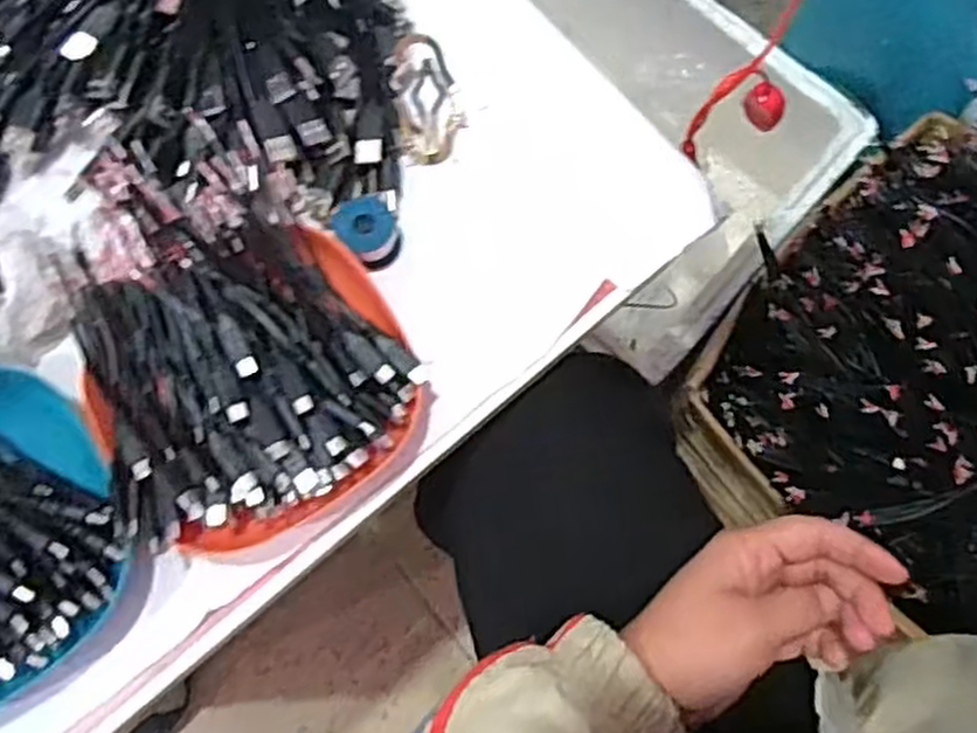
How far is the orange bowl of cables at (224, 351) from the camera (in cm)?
41.8
